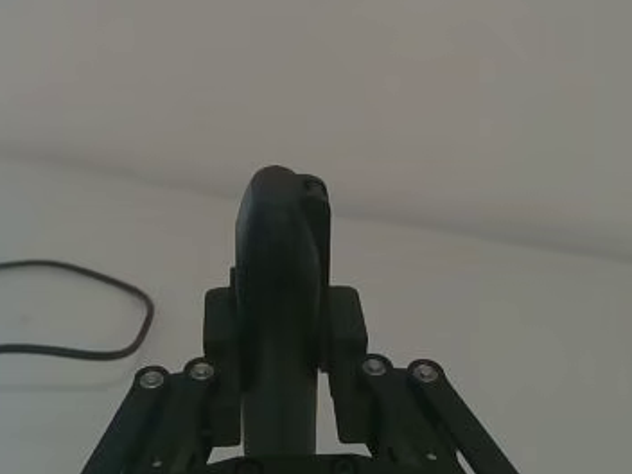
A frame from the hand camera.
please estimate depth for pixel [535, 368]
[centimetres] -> 43.6 cm
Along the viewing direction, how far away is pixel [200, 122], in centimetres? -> 67.1 cm
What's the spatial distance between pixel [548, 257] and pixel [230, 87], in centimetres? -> 30.8 cm
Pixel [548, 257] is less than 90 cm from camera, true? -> yes
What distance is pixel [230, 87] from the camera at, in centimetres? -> 63.8 cm
